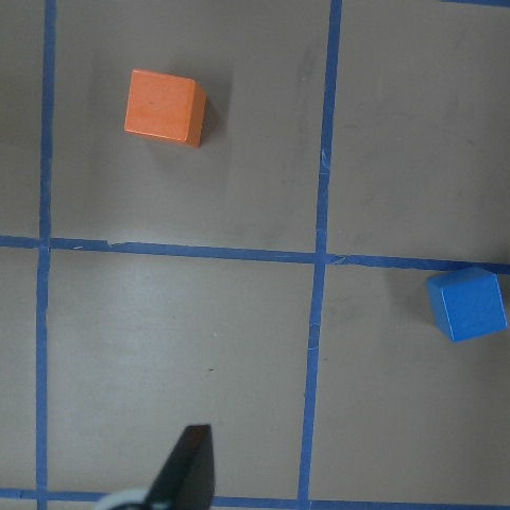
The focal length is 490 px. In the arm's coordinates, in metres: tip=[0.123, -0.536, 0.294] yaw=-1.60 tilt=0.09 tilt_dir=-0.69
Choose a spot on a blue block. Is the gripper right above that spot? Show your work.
Blue block: pixel (465, 298)
Where the gripper would land: (319, 305)
Offset right in the image ≈ 0.119 m
Offset up in the image ≈ 0.011 m
Image right, in the arm's axes = (cos(yaw), sin(yaw)) = (cos(-1.60), sin(-1.60)) = (-0.029, -1.000)
Image up, in the arm's axes = (-sin(yaw), cos(yaw)) = (1.000, -0.029)
Move = offset right · image right + offset up · image up = 0.119 · (-0.029, -1.000) + 0.011 · (1.000, -0.029) = (0.008, -0.119) m
Goal = tip + move = (0.123, -0.536) + (0.008, -0.119) = (0.131, -0.655) m
Length of the move = √(0.008² + (-0.119)²) = 0.119 m
Lined up (within 0.02 m)? 0.119 ≥ 0.02, so no
